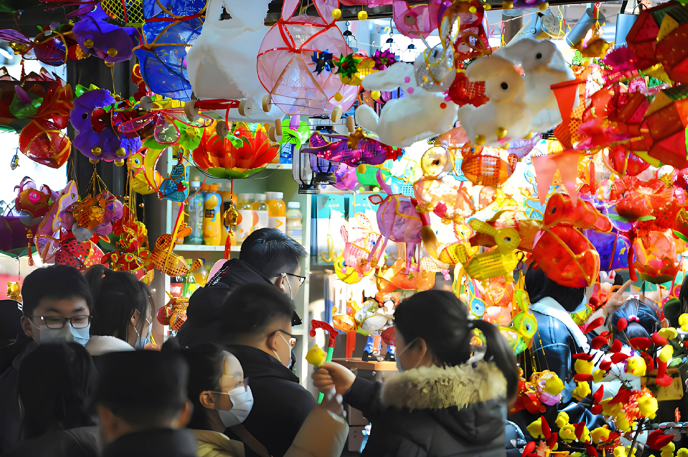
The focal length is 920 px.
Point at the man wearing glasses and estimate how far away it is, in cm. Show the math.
Pixel: (236, 272)
Edge pixels: (177, 338), (295, 240)
Apparent size = √((295 - 177)² + (338 - 240)²) = 153 px
True size ≈ 58.4 cm
Depth = focal length × true size / apparent size = 920 × 58.4 / 153 = 351.2 cm
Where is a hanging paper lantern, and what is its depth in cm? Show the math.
Pixel: (235, 151)
Edge pixels: (193, 157), (279, 145)
Apparent size = √((279 - 193)² + (157 - 145)²) = 87 px
True size ≈ 27.4 cm
Depth = focal length × true size / apparent size = 920 × 27.4 / 87 = 289.7 cm
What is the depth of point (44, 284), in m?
3.08
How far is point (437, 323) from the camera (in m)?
2.66
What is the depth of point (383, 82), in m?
2.42
